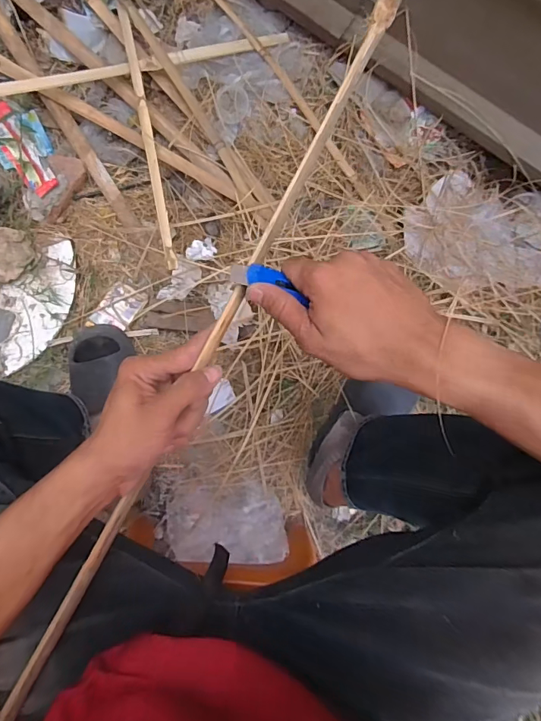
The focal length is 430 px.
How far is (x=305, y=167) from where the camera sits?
13.11 inches

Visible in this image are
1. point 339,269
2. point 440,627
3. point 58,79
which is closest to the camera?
point 339,269

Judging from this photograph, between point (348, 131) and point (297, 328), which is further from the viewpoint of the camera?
point (348, 131)

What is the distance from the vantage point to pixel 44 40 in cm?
68.5

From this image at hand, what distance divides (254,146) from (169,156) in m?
0.172

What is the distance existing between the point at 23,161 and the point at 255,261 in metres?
0.653

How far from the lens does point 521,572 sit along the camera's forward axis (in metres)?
0.374

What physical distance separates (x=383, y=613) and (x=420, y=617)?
3.7cm

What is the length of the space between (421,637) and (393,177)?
730 mm

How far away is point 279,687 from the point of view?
1.263ft

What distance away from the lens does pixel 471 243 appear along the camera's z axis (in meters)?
0.826

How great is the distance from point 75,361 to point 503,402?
2.123 feet

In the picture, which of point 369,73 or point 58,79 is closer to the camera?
point 58,79

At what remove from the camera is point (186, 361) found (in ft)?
1.165

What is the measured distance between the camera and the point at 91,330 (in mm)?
694

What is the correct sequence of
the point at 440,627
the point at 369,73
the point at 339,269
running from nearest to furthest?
the point at 339,269, the point at 440,627, the point at 369,73

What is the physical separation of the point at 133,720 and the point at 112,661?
51 millimetres

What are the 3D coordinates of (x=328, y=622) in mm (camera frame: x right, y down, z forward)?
(48, 240, 469)

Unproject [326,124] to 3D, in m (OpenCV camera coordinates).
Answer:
(0.042, -0.194, 0.323)

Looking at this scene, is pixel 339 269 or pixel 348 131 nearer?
pixel 339 269

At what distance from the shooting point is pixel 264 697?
380mm

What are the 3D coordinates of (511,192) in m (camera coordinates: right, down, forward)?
(0.434, -0.326, 0.802)

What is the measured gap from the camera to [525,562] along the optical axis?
0.374 meters
